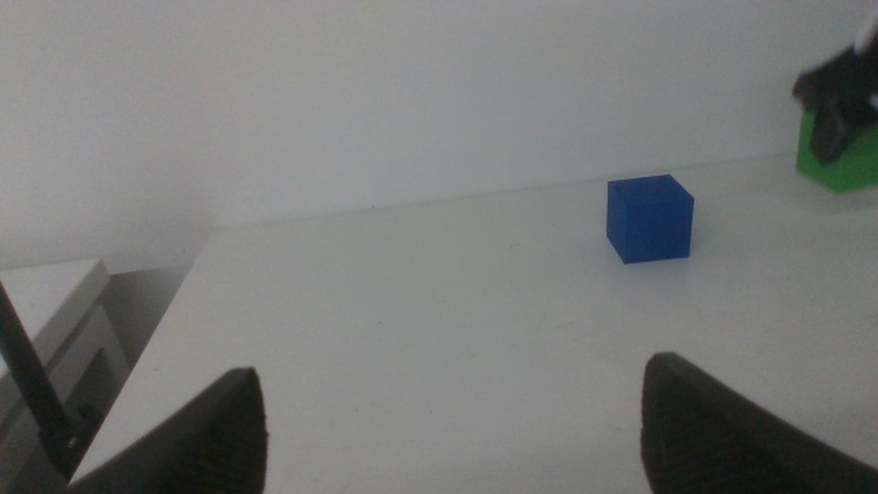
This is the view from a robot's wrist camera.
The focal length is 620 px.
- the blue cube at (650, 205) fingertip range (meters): 0.39
